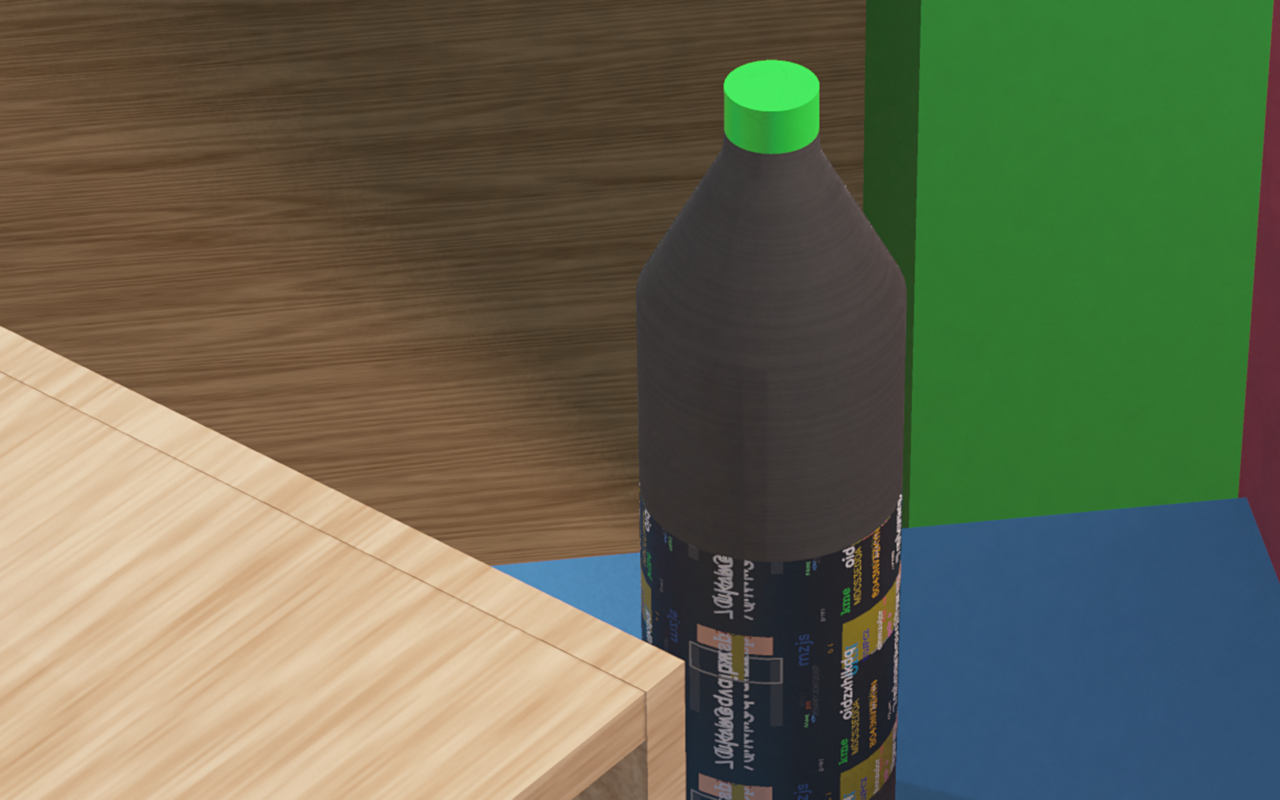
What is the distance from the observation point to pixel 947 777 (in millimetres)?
1770

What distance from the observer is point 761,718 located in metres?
1.659

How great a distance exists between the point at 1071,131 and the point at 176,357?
817 mm

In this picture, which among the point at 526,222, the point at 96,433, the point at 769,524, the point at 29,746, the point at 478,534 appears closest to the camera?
the point at 29,746

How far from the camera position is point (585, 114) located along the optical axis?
357.3cm

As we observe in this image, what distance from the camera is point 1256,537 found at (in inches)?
74.10

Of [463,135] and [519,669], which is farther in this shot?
[463,135]

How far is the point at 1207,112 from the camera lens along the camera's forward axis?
2747 mm

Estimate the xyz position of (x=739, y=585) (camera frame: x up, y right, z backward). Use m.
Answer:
(-0.061, 0.033, -1.628)

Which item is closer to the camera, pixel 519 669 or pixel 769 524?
pixel 519 669

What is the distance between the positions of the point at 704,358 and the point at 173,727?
0.867ft

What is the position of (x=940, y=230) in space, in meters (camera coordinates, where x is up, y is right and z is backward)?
(0.095, 0.168, -2.769)

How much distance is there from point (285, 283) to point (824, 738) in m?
1.771

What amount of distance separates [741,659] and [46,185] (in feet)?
6.331

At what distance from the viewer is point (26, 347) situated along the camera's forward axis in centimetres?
154.1

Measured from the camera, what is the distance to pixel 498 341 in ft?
10.969

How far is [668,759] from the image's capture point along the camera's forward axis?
1424 millimetres
